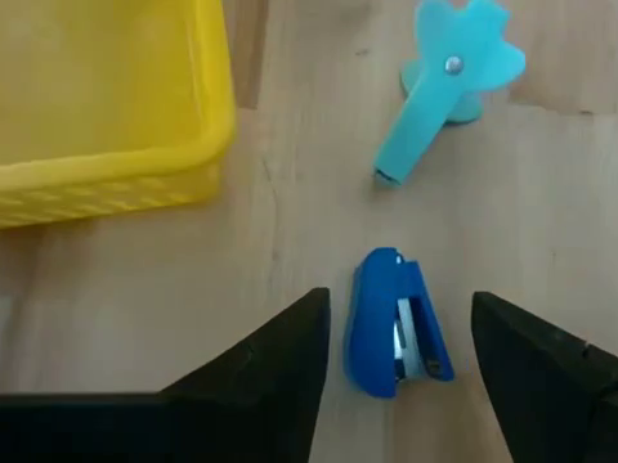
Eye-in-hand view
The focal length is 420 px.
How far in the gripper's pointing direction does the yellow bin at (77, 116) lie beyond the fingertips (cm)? 3.5cm
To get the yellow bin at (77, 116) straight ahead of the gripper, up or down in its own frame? up
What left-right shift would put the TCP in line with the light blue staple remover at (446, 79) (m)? 0.012m to the right
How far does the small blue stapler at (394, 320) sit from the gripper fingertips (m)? 0.005m
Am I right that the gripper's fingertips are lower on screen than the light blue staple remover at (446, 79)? yes
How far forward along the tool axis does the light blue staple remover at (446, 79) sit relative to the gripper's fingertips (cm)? 2.3cm
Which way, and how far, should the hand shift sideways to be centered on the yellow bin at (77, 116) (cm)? 9.8cm to the left
